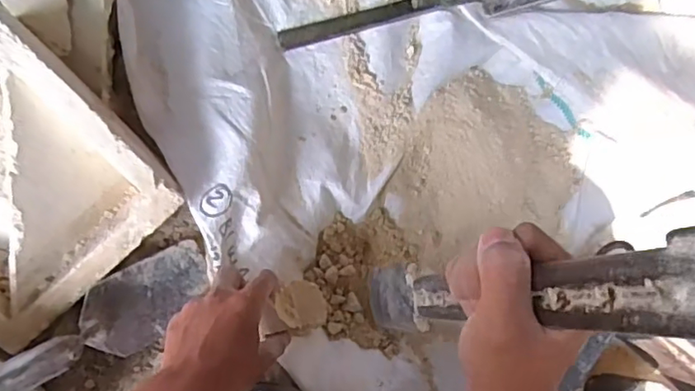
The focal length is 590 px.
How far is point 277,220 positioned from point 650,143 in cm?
41.9

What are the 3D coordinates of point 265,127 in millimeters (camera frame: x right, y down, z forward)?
(-80, -66, 583)

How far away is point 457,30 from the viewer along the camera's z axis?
2.125 feet

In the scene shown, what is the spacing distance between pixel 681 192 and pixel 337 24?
420 mm

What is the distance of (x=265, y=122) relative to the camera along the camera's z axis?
0.58m

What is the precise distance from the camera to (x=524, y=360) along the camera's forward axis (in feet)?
0.86

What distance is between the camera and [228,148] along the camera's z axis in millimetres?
559

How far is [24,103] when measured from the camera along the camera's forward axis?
0.47 meters

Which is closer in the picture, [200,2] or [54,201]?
[54,201]

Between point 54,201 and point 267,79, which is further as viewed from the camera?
point 267,79

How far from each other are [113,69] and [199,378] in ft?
1.10

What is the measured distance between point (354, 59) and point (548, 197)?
253 mm

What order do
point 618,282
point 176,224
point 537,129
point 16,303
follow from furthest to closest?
point 537,129
point 176,224
point 16,303
point 618,282

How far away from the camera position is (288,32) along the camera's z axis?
2.091 ft

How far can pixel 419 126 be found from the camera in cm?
61.5

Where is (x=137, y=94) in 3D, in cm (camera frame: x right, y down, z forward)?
(-20.5, -9.7, 58.5)

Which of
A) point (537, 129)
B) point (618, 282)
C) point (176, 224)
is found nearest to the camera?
point (618, 282)

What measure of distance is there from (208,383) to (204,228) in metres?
0.16

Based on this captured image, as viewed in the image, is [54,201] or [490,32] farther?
[490,32]

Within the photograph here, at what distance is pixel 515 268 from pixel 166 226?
1.305 ft

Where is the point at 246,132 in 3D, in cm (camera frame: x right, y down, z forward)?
(-9.6, -5.9, 56.8)

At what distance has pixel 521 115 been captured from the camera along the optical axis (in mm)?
642

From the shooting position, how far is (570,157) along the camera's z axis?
652mm
